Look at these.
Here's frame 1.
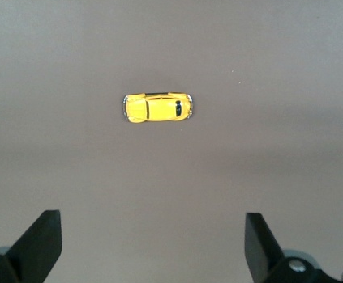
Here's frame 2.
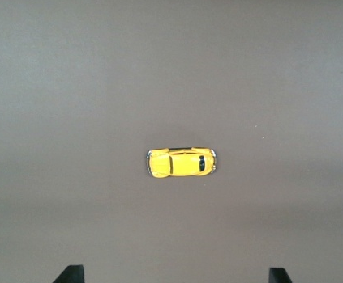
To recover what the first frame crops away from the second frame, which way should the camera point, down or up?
up
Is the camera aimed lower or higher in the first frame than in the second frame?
lower
